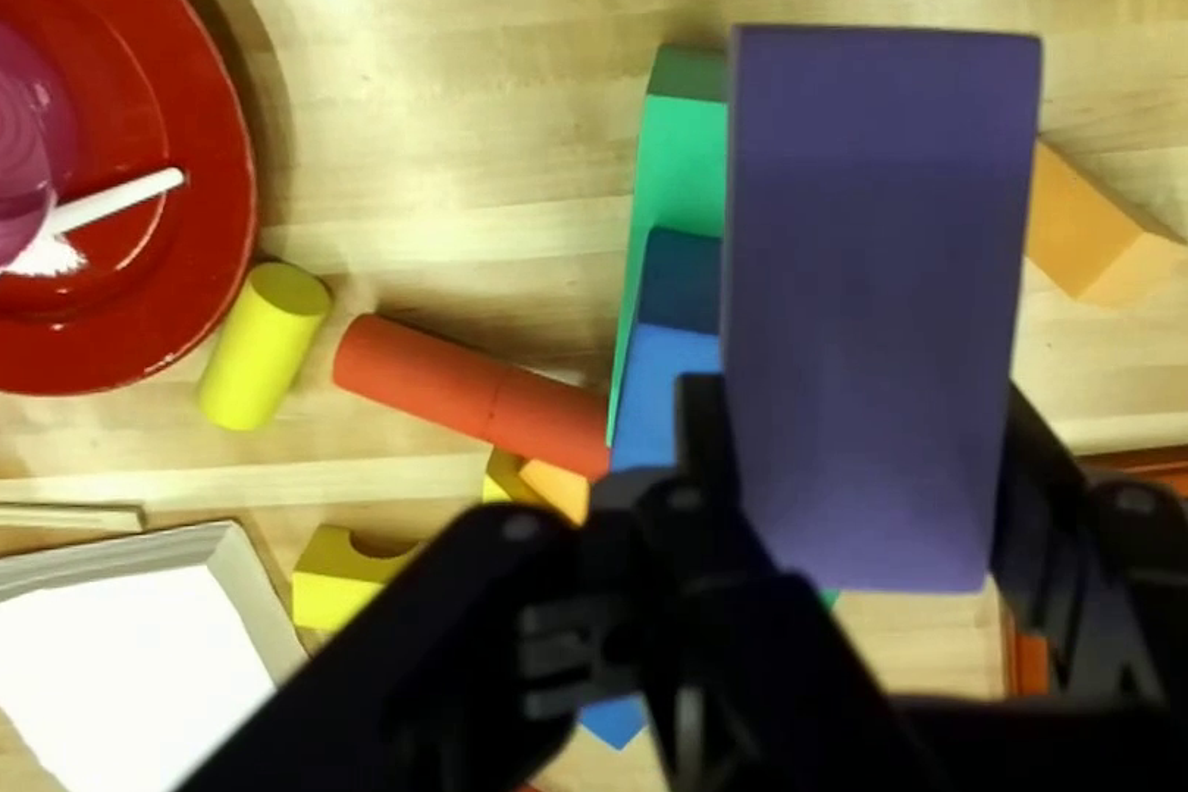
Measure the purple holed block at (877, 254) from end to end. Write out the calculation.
True size ≈ 7.4 cm
Opposite edges: (863, 590), (887, 29)
Size in pixels = √((887 - 863)² + (590 - 29)²) = 562 px
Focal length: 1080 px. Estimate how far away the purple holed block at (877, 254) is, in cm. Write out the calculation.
Depth = focal length × true size / size in pixels = 1080 × 7.4 / 562 = 14.2 cm
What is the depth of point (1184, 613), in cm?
9.8
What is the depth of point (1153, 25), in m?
0.427
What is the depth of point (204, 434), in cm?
55.4
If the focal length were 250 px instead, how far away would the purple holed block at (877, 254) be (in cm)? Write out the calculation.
Depth = focal length × true size / size in pixels = 250 × 7.4 / 562 = 3.3 cm
